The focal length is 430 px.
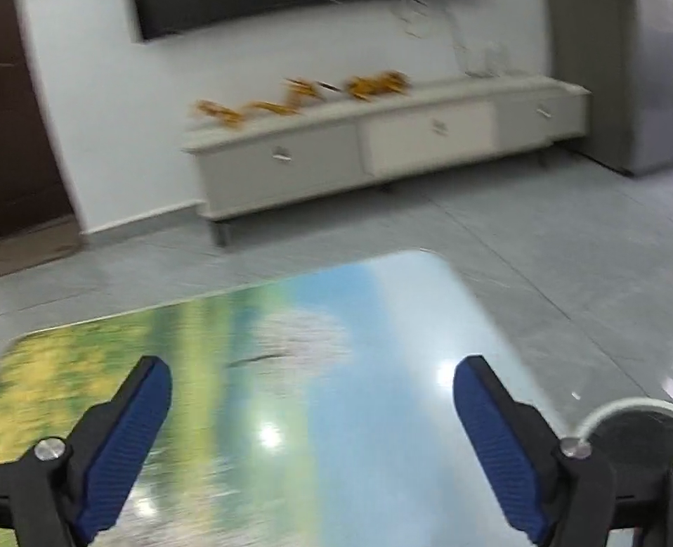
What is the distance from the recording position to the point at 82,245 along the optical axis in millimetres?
1832

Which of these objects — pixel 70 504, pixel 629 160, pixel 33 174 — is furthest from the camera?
pixel 33 174

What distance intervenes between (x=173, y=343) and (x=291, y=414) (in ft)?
0.573

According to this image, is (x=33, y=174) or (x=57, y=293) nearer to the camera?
(x=57, y=293)

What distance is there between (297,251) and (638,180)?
1.617 m

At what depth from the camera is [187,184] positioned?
176.4cm

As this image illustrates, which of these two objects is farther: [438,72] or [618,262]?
[438,72]

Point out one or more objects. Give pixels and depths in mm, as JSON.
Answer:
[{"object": "table", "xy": [249, 403], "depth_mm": 364}]

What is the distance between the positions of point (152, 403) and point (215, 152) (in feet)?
4.763

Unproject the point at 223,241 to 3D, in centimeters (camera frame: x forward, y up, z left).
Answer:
(162.6, 12.1, 43.5)

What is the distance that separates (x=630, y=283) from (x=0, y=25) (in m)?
3.142

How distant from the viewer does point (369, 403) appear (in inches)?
13.74

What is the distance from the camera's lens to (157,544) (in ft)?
0.820

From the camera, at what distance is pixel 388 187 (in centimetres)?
186.3

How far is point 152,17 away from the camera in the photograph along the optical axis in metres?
1.308

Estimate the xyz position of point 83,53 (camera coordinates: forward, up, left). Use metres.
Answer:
(1.353, 0.872, 1.012)

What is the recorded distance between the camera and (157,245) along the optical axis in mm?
1712

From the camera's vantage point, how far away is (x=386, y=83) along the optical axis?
5.343 feet
